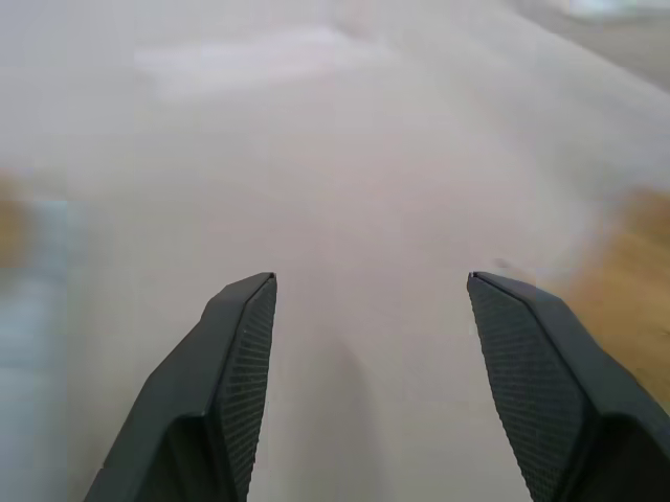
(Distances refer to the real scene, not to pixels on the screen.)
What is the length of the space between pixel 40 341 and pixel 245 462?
0.09 meters

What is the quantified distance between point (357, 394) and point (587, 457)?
0.07 meters

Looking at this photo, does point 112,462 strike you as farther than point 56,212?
No

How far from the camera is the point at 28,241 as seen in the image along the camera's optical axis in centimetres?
14.1

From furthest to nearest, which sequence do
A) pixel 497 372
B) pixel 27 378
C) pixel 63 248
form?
1. pixel 63 248
2. pixel 27 378
3. pixel 497 372

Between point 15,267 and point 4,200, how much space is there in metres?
0.04

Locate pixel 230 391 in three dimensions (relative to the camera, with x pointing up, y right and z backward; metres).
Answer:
(-0.022, -0.016, -0.064)

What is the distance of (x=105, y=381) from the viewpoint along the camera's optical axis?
12.1 centimetres

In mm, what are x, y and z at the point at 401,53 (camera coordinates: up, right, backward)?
(145, 48, -299)

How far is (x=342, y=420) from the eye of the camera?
4.60 inches

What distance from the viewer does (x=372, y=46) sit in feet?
0.99

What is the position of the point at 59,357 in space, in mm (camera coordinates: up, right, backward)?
(-32, -84, -124)

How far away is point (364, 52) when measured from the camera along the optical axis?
0.956ft

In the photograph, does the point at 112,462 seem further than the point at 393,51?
No

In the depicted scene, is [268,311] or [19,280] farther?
[19,280]

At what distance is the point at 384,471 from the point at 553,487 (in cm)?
5.2

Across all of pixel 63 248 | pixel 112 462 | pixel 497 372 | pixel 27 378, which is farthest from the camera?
pixel 63 248

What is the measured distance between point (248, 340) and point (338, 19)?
1.055 ft

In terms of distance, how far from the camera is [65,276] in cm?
14.3

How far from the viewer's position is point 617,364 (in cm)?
6.2

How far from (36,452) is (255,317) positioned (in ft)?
0.25

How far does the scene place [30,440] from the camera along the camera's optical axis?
0.349ft

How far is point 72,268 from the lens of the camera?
0.15 meters
